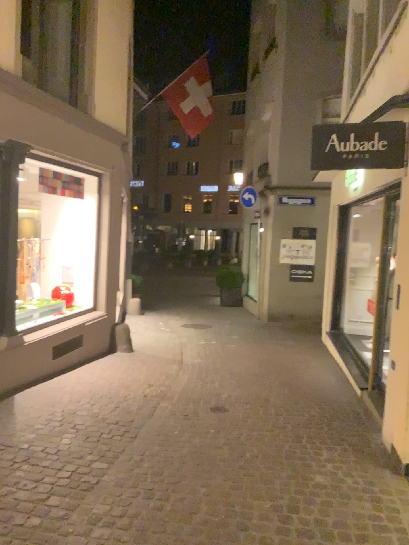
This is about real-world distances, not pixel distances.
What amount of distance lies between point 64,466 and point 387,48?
15.1 ft

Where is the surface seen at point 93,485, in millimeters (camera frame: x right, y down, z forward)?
(-724, 1441, 3002)

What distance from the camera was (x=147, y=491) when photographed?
295 cm

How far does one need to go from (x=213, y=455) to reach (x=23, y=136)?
137 inches

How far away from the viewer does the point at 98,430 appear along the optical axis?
12.8 ft

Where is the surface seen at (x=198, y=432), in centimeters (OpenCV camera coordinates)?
(-5, 145, 400)

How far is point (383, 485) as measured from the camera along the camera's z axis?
312 centimetres

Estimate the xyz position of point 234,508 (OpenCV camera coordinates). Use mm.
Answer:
(187, 1477, 2779)

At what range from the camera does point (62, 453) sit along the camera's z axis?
135 inches

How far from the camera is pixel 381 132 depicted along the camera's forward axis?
366cm

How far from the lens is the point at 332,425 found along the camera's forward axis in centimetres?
419

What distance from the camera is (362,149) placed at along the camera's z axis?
3.65 meters

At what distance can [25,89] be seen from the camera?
14.7 feet

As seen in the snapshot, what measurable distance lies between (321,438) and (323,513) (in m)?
1.17

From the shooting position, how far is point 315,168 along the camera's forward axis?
12.4 feet
